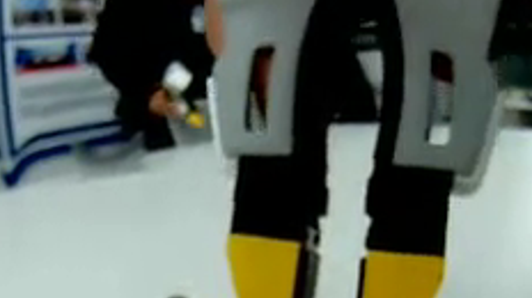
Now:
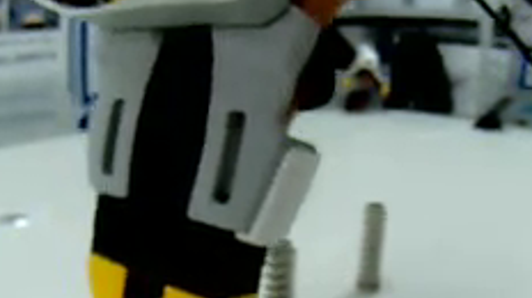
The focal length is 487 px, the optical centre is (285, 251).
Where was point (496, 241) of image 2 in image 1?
hidden
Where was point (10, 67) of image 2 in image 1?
out of view
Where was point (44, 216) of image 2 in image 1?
out of view
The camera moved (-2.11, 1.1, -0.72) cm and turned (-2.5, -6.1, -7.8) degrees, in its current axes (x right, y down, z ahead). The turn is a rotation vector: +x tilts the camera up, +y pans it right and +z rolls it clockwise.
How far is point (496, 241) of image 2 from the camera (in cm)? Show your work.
In image 1: hidden, so can't triangulate
Depth ≈ 41.4 cm
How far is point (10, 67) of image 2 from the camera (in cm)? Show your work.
In image 1: out of view, so can't triangulate
Depth ≈ 175.3 cm
